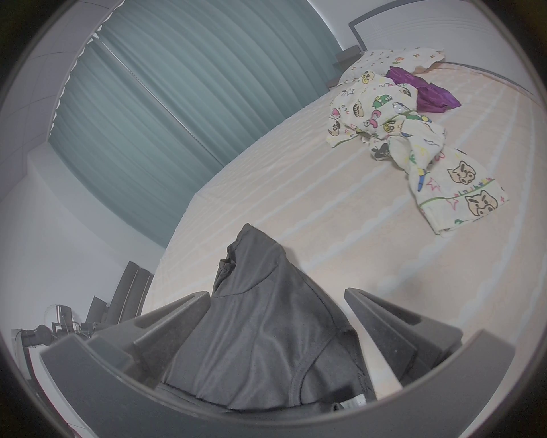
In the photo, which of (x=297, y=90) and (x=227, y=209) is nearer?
(x=227, y=209)

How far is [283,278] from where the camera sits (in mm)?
185

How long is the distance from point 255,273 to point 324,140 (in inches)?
16.00

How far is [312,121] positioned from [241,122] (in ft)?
2.978

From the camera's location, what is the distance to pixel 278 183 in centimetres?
39.6

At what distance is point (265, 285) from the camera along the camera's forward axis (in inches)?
8.15

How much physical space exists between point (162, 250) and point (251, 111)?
2.217 m

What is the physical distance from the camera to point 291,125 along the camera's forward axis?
75.1 centimetres

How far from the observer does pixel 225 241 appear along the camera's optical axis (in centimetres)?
37.5

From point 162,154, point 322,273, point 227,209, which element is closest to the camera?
point 322,273

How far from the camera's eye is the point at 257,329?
0.160 meters

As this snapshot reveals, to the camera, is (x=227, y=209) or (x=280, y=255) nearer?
(x=280, y=255)

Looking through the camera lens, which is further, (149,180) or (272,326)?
(149,180)

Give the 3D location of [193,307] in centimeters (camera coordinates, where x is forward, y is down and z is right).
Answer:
(6.5, 4.6, -4.2)

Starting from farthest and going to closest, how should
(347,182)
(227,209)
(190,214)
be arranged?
1. (190,214)
2. (227,209)
3. (347,182)

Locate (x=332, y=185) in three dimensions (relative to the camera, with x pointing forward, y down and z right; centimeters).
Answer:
(26.9, -6.5, 11.3)

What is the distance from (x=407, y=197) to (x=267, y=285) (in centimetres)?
23.6

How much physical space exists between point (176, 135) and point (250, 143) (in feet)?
2.449

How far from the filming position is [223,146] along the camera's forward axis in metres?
1.322

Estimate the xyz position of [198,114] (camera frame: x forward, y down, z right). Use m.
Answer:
(1.088, -0.960, -0.681)

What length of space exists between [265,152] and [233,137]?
2.776ft

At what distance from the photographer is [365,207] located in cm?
19.8

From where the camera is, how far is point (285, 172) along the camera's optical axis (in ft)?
1.361
